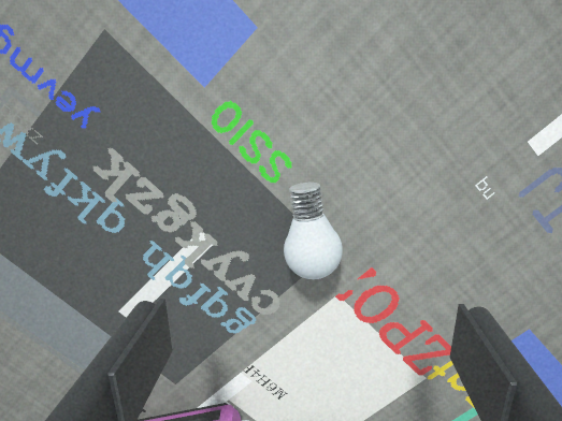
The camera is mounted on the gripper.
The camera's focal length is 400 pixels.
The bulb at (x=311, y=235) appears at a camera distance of 14.4 centimetres.
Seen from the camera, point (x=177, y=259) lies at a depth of 17.3 centimetres.
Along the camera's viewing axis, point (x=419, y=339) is 17.8 centimetres out.
